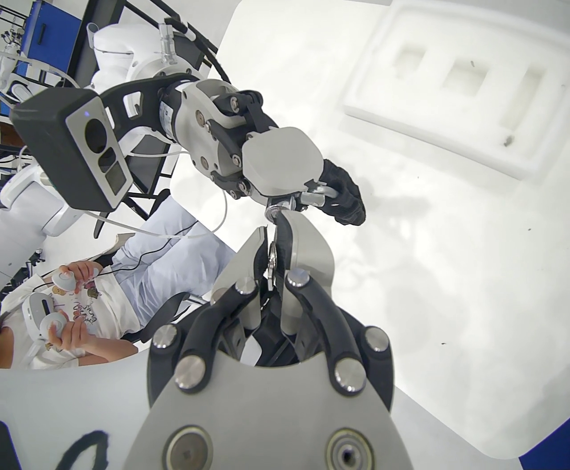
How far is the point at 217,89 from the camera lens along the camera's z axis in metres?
0.157

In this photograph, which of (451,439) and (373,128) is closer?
(373,128)

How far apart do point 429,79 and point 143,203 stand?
1.552 meters

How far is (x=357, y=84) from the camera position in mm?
364

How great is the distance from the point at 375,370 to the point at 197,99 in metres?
0.181

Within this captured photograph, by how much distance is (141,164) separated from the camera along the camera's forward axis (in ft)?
3.622

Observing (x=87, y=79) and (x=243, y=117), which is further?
(x=87, y=79)

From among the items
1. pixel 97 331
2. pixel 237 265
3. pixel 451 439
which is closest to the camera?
pixel 237 265

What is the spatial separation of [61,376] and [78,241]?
2.669 meters

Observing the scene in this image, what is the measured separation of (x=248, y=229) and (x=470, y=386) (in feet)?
1.711

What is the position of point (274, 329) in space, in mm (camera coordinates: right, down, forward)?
(-11, 415, 860)

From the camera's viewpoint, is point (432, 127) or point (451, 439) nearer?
point (432, 127)

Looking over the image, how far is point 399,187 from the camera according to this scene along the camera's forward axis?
1.219 feet

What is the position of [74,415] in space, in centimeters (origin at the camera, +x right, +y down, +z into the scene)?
(-21.8, 20.3, 20.1)

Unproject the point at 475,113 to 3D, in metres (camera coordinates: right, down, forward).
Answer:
(0.296, -0.171, 0.289)

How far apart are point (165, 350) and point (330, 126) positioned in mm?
460

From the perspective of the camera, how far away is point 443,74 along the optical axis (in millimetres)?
306

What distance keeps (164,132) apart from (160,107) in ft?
0.085

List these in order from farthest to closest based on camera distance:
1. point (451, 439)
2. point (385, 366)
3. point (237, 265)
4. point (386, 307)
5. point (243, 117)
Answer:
point (451, 439), point (386, 307), point (243, 117), point (237, 265), point (385, 366)

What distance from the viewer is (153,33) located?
20.5 centimetres

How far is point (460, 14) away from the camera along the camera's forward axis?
277 mm

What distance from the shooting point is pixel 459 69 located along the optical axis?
11.61 inches

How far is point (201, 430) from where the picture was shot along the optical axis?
0.151ft
